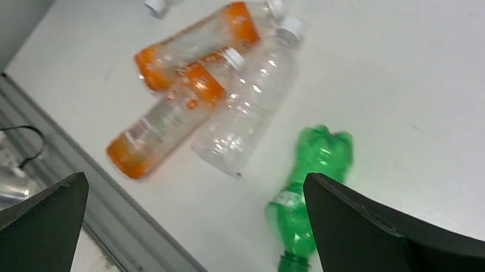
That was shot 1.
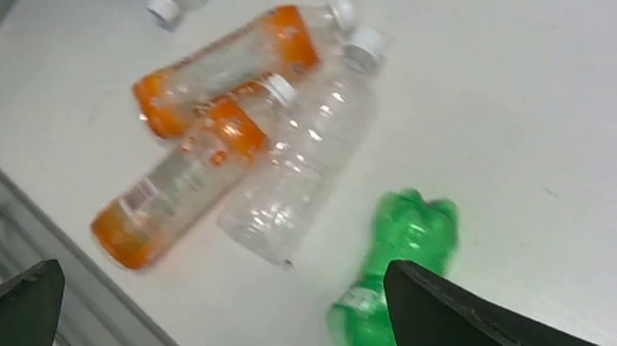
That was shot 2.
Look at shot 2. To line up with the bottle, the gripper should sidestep left.
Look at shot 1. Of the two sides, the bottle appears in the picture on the left.
